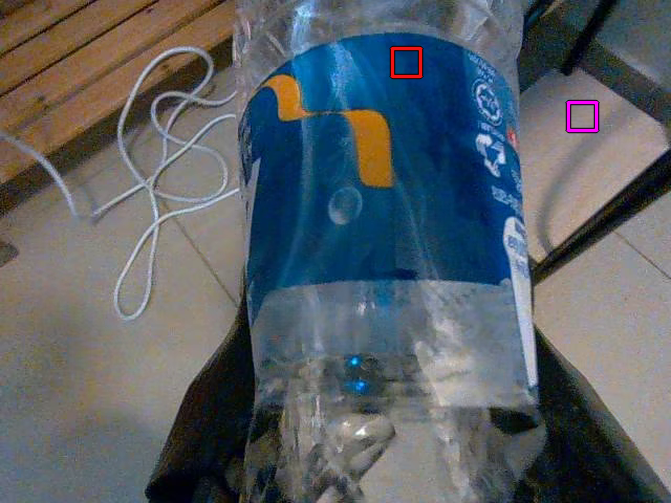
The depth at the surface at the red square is 6.1 centimeters.
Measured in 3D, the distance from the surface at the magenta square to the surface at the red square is 72.5 centimeters.
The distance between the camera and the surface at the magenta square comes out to 65.5 centimeters.
